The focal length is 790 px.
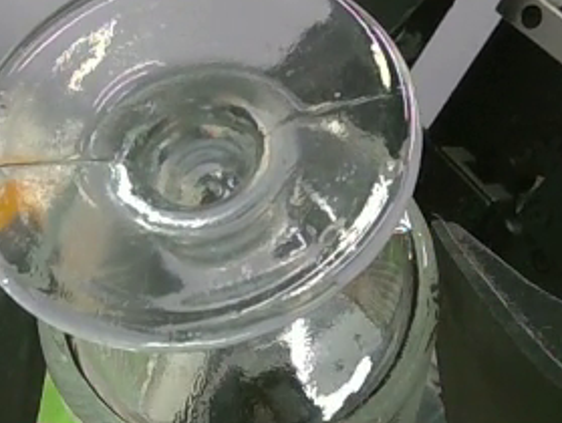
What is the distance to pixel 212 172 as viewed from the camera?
0.096 metres

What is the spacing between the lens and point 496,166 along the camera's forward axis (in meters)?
0.202

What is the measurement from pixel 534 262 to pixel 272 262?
0.113 metres

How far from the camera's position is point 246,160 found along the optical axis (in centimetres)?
9.6

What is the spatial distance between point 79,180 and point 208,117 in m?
0.018

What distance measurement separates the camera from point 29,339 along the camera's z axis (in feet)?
0.394

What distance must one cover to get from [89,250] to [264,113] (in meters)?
0.027

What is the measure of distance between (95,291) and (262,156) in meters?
0.025

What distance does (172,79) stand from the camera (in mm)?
101

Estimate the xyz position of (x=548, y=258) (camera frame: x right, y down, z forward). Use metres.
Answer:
(0.061, 0.011, 0.182)

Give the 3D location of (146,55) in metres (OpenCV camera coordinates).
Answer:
(-0.018, -0.021, 0.103)

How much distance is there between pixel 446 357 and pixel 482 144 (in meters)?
0.096

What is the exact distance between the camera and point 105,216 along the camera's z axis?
3.72 inches

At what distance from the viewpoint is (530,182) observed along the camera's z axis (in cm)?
19.5

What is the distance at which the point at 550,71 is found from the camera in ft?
0.625

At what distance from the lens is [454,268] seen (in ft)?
0.391

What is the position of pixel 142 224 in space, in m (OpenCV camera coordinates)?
(-0.016, 0.001, 0.094)
